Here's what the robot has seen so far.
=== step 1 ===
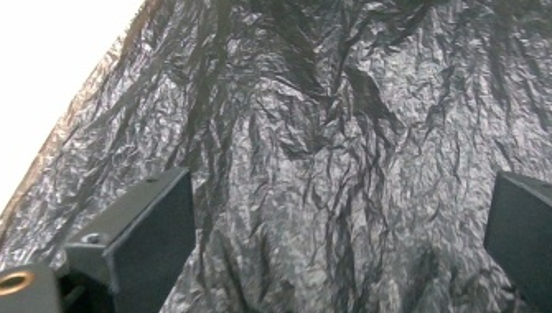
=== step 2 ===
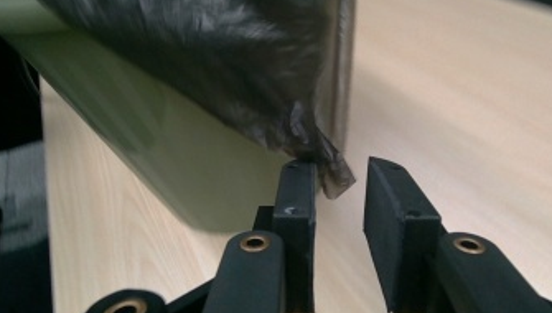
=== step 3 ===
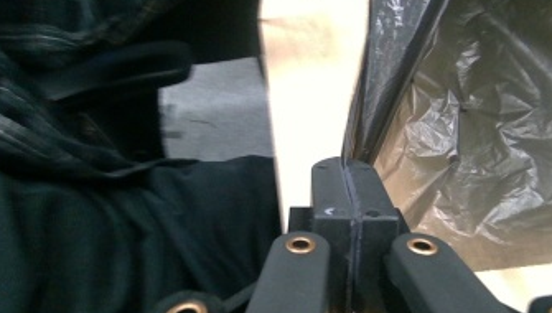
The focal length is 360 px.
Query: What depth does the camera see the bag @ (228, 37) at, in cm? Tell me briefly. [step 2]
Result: Close to 12.3 cm.
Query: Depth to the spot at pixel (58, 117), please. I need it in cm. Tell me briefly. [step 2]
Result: Estimated at 46.5 cm.
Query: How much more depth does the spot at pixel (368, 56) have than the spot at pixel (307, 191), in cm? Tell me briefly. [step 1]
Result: Close to 2.7 cm.
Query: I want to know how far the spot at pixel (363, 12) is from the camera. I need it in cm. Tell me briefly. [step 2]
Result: I'd estimate 50.8 cm.
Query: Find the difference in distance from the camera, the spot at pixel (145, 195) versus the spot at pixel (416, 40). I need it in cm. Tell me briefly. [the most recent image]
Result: About 29.3 cm.
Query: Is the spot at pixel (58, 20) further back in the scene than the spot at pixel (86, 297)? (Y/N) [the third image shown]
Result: Y
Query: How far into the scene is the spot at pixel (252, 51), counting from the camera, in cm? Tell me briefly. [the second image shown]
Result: That's 12.5 cm.
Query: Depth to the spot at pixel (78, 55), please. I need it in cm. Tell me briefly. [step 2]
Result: It's 16.7 cm away.
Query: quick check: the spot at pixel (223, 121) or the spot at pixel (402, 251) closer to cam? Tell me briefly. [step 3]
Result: Pretty sure it's the spot at pixel (402, 251).
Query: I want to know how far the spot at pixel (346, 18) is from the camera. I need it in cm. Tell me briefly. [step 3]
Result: 44.1 cm.
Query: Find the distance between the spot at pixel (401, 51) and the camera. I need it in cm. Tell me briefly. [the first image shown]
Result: Roughly 15.3 cm from the viewpoint.
